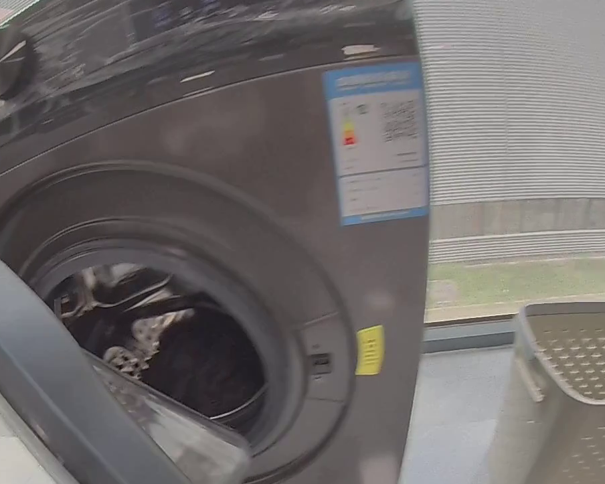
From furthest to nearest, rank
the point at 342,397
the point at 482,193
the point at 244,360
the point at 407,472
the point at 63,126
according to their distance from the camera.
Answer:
the point at 482,193 > the point at 407,472 > the point at 244,360 > the point at 342,397 > the point at 63,126

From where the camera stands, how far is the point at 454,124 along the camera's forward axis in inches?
32.08

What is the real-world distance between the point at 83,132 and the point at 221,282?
0.542 feet

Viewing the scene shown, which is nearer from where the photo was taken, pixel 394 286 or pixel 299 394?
pixel 394 286

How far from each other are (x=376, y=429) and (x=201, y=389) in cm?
26.4

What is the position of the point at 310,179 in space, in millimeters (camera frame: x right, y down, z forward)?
(7, -46, 264)

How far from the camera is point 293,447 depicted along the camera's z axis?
1.203 ft

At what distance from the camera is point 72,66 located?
0.22m

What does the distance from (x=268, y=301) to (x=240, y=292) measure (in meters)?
0.03

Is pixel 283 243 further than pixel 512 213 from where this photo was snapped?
No

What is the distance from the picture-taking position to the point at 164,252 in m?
0.28

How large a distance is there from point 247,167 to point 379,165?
0.09 metres

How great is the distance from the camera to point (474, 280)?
3.185ft

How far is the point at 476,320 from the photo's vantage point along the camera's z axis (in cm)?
104.4

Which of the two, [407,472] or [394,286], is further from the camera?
[407,472]

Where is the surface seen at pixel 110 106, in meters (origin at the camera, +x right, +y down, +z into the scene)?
(-0.132, -0.107, 0.233)

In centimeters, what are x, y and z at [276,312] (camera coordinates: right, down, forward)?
(-2.2, 6.2, 31.0)

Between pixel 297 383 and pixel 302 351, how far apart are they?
4.1 centimetres

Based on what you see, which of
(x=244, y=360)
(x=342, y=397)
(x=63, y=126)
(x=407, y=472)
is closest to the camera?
(x=63, y=126)

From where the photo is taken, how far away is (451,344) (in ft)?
3.32

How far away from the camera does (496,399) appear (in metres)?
0.81

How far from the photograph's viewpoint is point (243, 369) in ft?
1.56

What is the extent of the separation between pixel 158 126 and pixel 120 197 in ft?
0.22
